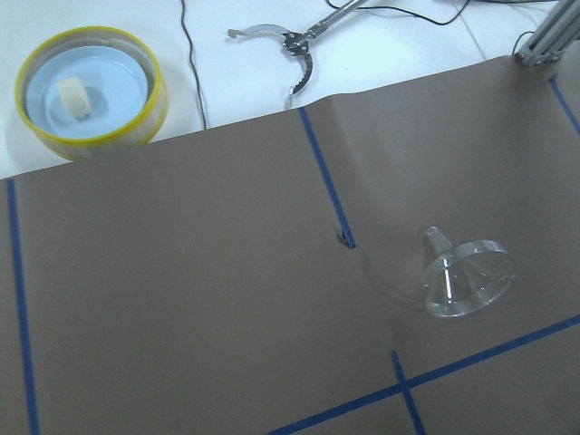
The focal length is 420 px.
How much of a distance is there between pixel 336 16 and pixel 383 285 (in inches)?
20.34

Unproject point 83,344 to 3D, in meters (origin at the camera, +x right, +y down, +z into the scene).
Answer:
(-0.237, 0.143, 0.483)

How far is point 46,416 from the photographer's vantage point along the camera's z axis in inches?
17.85

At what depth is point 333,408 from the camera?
478mm

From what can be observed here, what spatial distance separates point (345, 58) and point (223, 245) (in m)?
0.449

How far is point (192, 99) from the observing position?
2.378ft

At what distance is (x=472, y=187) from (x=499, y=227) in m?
0.066

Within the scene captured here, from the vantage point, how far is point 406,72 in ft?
2.539

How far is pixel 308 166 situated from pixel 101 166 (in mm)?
277

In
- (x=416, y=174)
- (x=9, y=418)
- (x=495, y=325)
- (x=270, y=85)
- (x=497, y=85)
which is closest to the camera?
(x=9, y=418)

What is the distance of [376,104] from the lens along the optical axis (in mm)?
622

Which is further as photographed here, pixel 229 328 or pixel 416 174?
pixel 416 174

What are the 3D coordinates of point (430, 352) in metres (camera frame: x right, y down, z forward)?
(0.169, 0.160, 0.506)

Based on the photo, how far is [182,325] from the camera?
1.633ft

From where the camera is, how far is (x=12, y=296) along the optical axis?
49.6 centimetres

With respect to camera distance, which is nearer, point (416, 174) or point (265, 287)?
point (265, 287)

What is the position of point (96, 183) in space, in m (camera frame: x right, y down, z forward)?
(-0.254, -0.048, 0.552)

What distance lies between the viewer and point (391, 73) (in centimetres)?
77.0

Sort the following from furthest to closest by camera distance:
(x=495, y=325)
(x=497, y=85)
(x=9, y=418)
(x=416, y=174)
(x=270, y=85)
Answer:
(x=270, y=85) → (x=497, y=85) → (x=416, y=174) → (x=495, y=325) → (x=9, y=418)

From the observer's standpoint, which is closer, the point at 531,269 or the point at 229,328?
the point at 229,328

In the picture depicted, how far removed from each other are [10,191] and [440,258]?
1.795 ft

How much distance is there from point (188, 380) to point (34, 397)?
16.7 centimetres

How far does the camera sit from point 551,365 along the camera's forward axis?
0.509 meters
